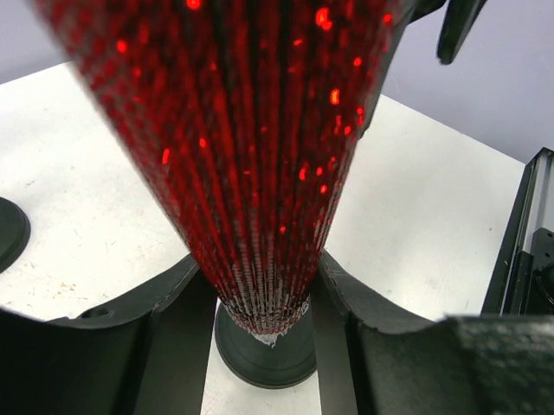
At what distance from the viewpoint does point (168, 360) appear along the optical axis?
8.1 cm

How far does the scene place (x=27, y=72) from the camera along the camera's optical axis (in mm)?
529

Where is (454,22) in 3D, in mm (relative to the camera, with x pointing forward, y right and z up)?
(116, 62, 65)

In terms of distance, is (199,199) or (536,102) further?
(536,102)

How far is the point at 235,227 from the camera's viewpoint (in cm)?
7.3

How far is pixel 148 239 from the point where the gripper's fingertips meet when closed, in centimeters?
25.6

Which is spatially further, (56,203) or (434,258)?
(434,258)

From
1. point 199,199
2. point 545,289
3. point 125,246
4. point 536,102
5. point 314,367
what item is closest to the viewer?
point 199,199

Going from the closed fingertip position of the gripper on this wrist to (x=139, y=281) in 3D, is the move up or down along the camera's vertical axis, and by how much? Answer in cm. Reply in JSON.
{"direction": "down", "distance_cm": 5.3}

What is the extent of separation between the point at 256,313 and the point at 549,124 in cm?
66.7

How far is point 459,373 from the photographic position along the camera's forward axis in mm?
34

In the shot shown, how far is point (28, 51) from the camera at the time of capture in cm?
51.6

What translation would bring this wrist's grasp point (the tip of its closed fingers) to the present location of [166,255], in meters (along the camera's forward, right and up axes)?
(0.210, -0.110, -0.030)

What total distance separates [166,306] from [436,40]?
2.145 ft

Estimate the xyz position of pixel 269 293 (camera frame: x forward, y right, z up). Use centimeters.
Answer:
(10.3, -0.2, -2.5)

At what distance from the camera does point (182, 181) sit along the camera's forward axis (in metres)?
0.062

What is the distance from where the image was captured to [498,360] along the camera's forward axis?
31 mm

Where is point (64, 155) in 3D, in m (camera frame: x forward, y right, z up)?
(0.426, -0.266, 0.071)

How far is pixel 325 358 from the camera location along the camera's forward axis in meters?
0.097

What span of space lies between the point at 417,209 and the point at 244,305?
15.73 inches

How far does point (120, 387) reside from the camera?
0.202ft

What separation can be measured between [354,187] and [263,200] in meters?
0.417

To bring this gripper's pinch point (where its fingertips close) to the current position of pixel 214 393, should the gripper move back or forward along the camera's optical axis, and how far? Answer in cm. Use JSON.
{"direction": "forward", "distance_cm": 13.5}

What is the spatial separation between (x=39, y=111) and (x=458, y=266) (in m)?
0.591

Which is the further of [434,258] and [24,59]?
[24,59]

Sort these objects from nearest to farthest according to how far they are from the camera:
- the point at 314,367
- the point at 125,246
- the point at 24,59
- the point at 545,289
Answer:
the point at 314,367, the point at 125,246, the point at 545,289, the point at 24,59
